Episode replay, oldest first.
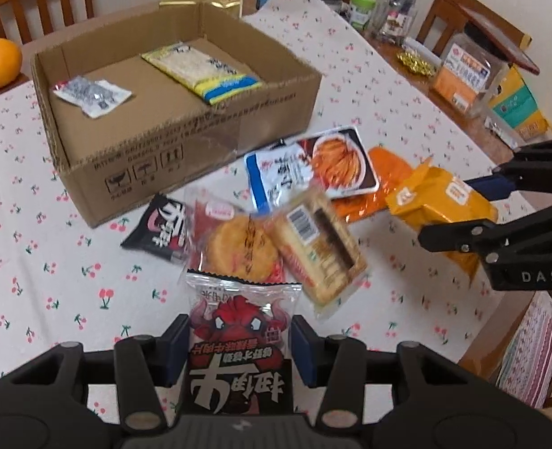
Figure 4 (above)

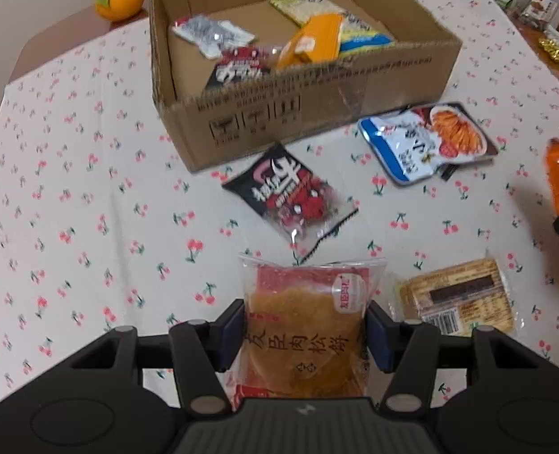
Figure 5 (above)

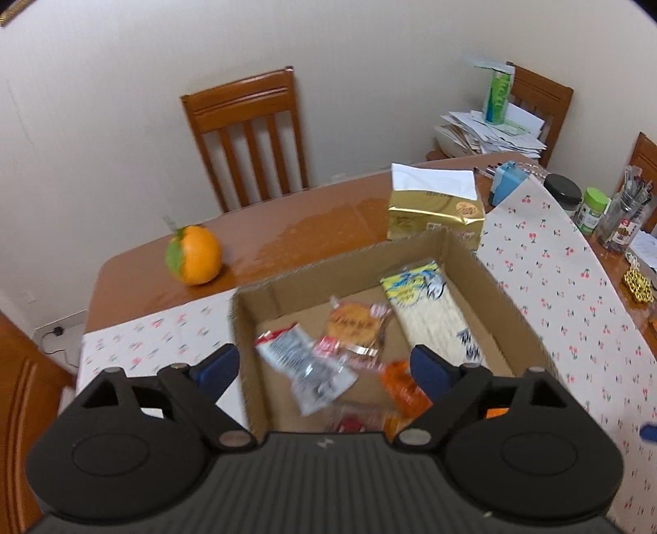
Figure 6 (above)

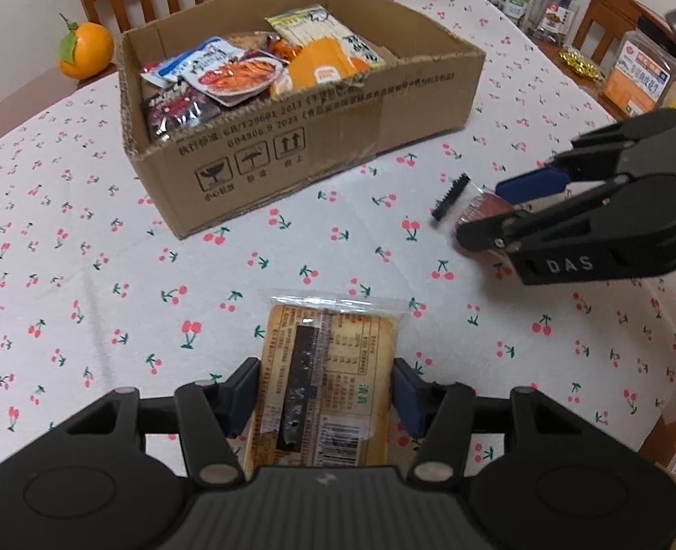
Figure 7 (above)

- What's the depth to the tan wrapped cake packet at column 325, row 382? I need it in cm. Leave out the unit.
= 14.0
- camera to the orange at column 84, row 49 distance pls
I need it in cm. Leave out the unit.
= 30.9
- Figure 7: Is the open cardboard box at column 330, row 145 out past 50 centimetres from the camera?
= nope
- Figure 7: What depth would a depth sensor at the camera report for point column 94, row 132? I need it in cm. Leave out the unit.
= 28.6
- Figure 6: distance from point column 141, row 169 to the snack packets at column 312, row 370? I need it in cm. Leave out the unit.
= 109.2
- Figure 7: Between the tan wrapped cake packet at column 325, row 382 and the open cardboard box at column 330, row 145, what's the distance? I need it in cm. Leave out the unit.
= 15.5
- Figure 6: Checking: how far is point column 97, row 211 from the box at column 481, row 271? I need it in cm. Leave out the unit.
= 135.2
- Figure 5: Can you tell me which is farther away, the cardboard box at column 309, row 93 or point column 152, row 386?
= cardboard box at column 309, row 93
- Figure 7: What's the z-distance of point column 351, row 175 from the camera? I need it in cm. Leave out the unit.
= 25.8
